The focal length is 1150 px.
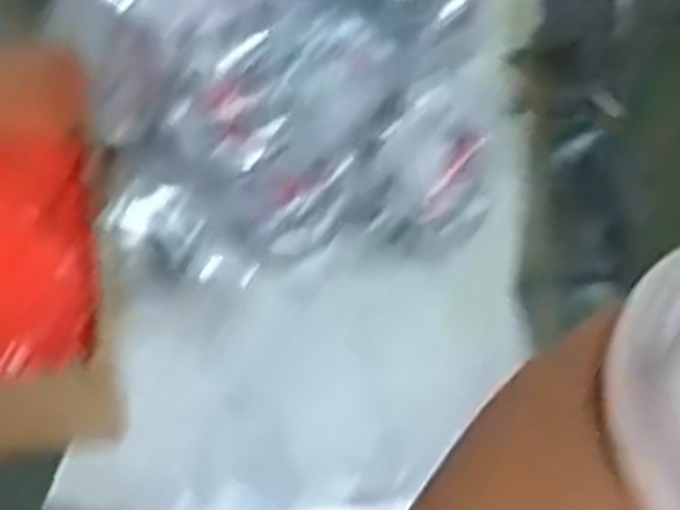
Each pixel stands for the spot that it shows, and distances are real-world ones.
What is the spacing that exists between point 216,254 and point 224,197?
0.101ft

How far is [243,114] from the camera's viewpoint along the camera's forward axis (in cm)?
60.2

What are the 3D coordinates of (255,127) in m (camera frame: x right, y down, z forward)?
(-0.044, -0.067, 0.607)

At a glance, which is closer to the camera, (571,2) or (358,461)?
(358,461)

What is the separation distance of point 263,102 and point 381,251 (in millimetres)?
108

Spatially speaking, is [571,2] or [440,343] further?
[571,2]

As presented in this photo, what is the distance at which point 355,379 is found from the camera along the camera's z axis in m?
0.618

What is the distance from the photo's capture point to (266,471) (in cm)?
59.4

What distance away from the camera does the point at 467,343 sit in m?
0.624

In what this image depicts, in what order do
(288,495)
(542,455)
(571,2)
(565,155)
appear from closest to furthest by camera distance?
(542,455) < (288,495) < (565,155) < (571,2)

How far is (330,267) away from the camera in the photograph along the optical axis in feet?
2.100

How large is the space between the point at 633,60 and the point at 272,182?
1085mm

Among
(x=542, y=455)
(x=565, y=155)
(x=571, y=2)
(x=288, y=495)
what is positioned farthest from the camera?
(x=571, y=2)

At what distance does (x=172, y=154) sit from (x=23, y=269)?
0.352 ft

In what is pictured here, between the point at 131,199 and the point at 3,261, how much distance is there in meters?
0.082

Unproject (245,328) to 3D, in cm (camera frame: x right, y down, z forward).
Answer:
(-5.1, 4.0, 62.5)

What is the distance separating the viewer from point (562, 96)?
1.599m

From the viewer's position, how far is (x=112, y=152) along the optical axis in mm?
602

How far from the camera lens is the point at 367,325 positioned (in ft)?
2.065

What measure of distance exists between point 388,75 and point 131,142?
0.157 meters

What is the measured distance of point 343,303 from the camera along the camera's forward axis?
0.635 m

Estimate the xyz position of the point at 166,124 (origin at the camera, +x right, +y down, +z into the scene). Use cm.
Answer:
(-9.0, -6.8, 59.4)

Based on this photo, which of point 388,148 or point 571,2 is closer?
point 388,148
